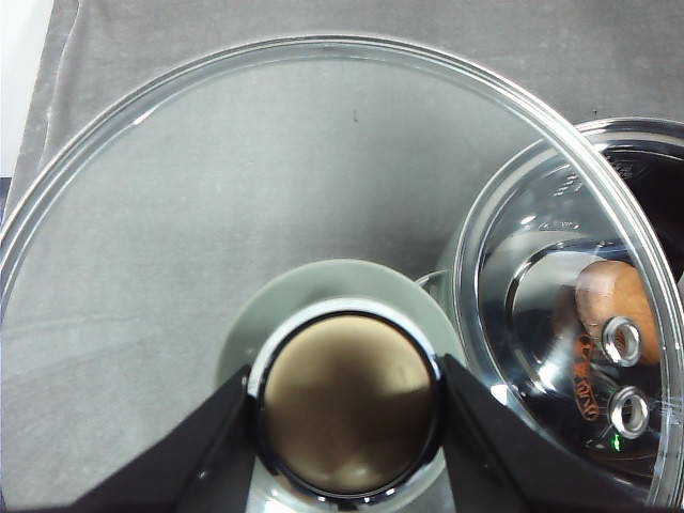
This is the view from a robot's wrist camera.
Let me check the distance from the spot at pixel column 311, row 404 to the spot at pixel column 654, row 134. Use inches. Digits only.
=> 12.6
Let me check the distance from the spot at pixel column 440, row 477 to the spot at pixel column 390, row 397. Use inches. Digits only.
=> 8.5
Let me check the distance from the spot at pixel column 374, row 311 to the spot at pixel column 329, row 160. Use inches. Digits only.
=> 15.7
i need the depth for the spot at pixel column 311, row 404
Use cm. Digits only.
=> 10.6
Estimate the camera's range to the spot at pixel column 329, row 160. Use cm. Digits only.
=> 49.3
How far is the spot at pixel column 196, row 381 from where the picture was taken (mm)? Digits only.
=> 430
